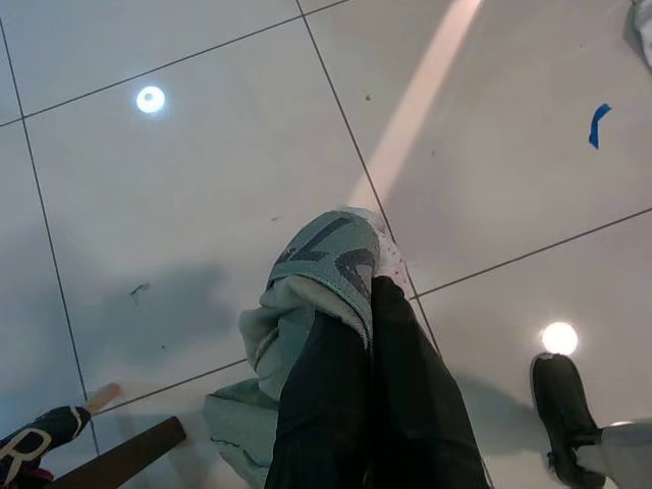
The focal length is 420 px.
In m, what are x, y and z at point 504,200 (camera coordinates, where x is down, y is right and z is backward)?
(-0.078, 0.290, -0.700)

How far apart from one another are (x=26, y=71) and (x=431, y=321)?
2.909 ft

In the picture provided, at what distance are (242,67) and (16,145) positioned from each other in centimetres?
44.6

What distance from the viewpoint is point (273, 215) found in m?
0.72

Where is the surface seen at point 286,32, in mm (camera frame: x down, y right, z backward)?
(-402, -86, -774)

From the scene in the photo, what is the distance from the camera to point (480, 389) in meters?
0.65

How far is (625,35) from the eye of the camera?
2.469 feet

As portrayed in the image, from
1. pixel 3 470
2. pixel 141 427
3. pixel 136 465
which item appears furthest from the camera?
pixel 141 427

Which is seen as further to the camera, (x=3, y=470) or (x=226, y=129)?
(x=226, y=129)

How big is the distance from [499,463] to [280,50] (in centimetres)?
78.8

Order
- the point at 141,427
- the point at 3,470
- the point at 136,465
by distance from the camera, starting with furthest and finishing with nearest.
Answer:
the point at 141,427 > the point at 136,465 > the point at 3,470

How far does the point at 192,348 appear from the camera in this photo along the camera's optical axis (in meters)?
0.69

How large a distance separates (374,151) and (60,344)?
0.63 m

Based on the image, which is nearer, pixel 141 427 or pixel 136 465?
pixel 136 465

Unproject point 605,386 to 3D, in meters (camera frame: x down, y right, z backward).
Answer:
(0.216, 0.420, -0.640)

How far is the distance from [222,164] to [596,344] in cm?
68.5

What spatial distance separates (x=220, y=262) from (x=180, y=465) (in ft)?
1.07

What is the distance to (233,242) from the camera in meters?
0.72

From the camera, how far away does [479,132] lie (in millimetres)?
728

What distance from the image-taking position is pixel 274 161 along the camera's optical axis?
2.410ft

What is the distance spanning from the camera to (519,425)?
636 millimetres

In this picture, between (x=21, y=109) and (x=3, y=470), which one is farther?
(x=21, y=109)

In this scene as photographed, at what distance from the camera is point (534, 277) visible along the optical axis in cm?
67.3
